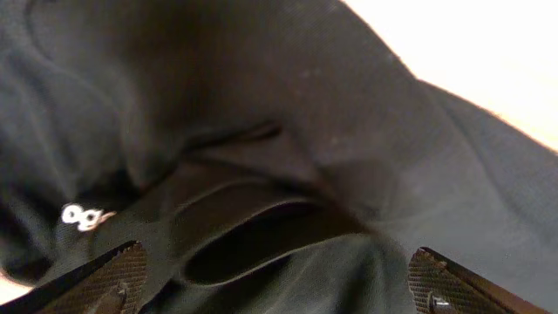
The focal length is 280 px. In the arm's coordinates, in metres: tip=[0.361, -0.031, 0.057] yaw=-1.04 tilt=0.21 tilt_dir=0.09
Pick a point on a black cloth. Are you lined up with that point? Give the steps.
Black cloth: at (140, 78)
Where the gripper would land: (270, 204)
Offset right in the picture ≈ -0.057 m
Offset up in the picture ≈ 0.058 m
Picture right, in the arm's axes = (cos(yaw), sin(yaw)) = (cos(-1.04), sin(-1.04)) = (0.506, -0.862)
Picture up, in the arm's axes = (-sin(yaw), cos(yaw)) = (0.862, 0.506)
Move = offset right · picture right + offset up · picture up = -0.057 · (0.506, -0.862) + 0.058 · (0.862, 0.506) = (0.021, 0.078) m
Target = tip + move = (0.361, -0.031) + (0.021, 0.078) = (0.382, 0.047) m
Distance to move = √(0.021² + 0.078²) = 0.081 m
Lined up (within 0.02 m)? 0.081 ≥ 0.02, so no
